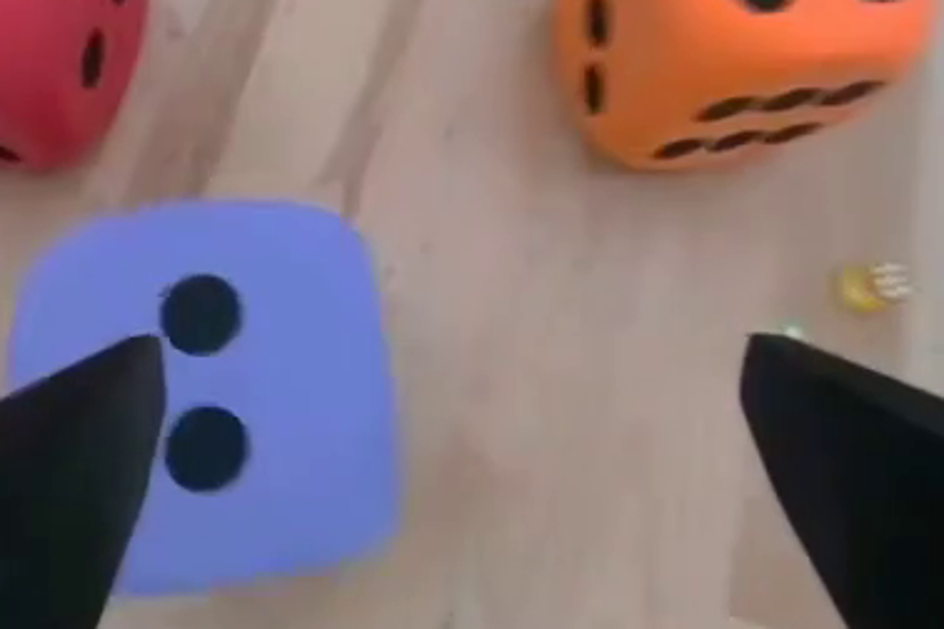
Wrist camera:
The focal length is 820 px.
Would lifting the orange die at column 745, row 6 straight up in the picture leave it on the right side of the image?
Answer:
Yes
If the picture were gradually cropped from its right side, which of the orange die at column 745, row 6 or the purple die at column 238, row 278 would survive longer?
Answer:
The purple die
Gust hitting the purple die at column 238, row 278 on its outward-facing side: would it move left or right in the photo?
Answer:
Right
